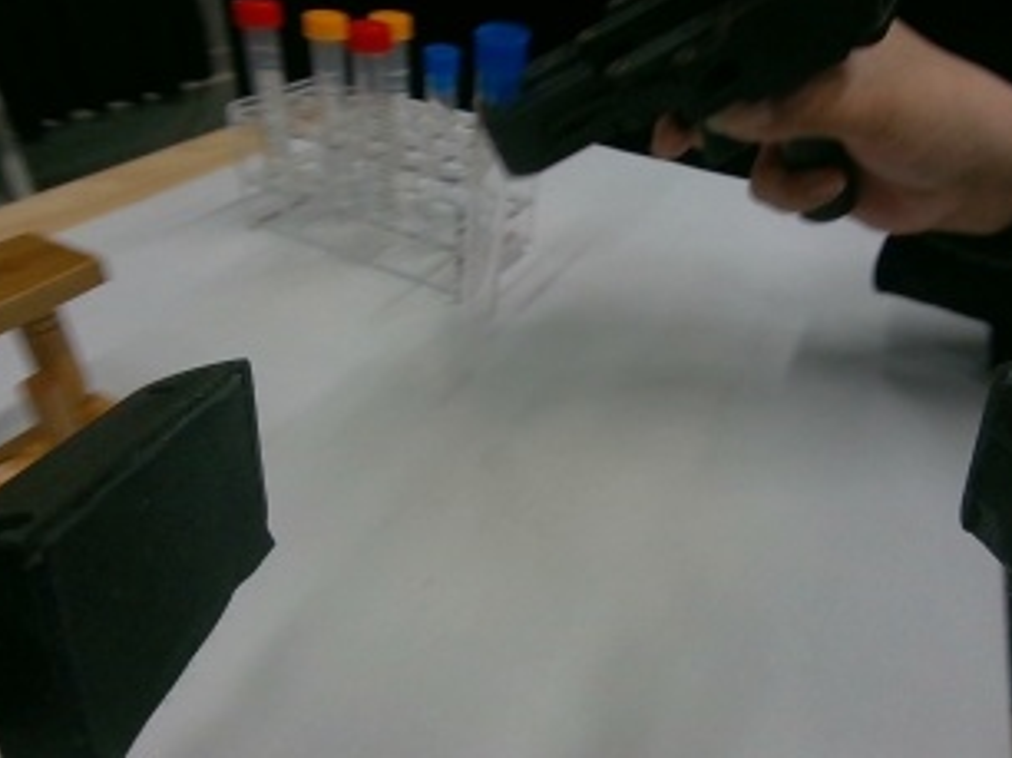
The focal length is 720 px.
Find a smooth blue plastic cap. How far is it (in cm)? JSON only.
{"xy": [501, 38], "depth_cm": 22.6}
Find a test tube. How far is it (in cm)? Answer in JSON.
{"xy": [256, 8], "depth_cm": 36.2}
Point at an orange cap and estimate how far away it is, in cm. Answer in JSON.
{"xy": [325, 21], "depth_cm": 37.5}
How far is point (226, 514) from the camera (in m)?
0.079
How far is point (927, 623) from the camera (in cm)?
24.7
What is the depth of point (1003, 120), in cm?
25.4
